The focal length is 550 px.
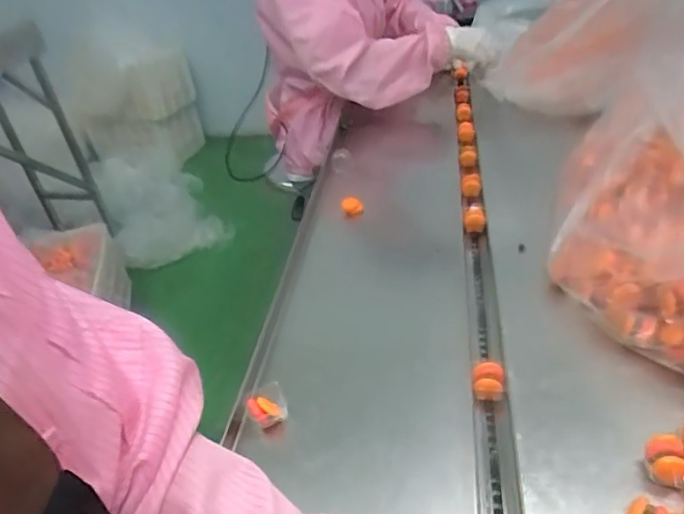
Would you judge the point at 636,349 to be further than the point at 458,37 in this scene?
No

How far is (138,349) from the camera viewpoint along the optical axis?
37.4 centimetres

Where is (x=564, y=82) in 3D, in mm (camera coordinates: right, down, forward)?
(349, -274, 867)

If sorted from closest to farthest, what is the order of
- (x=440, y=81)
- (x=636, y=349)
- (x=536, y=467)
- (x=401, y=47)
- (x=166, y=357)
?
(x=166, y=357)
(x=536, y=467)
(x=636, y=349)
(x=401, y=47)
(x=440, y=81)

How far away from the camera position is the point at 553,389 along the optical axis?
515mm

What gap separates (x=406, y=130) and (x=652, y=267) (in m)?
0.704

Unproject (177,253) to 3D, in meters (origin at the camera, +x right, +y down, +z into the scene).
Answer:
(-0.645, -0.015, 2.208)

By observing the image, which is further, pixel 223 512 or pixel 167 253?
pixel 167 253

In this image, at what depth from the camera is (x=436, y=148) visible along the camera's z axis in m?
1.147

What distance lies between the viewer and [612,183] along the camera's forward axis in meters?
0.606

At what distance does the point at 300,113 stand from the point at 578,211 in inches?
31.32

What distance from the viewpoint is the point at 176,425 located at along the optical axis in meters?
0.357

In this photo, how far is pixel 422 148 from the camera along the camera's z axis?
1164 millimetres

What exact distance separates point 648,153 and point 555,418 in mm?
313

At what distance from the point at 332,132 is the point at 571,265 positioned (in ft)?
2.375

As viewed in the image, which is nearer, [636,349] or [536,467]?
[536,467]

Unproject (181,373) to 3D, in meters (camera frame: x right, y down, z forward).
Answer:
(-0.106, 0.077, 0.371)

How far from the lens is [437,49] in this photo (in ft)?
3.425

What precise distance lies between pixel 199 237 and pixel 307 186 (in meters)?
0.997

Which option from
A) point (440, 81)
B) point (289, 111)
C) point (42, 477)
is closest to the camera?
point (42, 477)

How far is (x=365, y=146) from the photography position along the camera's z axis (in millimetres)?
1180

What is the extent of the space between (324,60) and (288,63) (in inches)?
9.16

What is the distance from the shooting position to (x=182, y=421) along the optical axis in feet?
1.181
